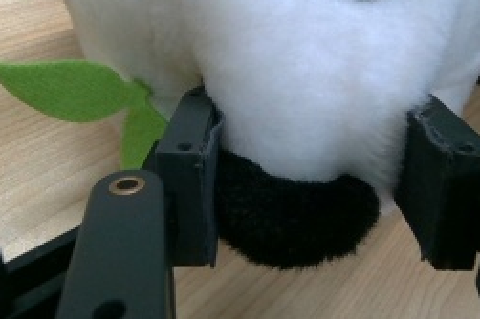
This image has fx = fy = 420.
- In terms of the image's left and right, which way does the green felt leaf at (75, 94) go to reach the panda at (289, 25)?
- right
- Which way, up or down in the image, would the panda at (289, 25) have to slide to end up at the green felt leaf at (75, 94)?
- down
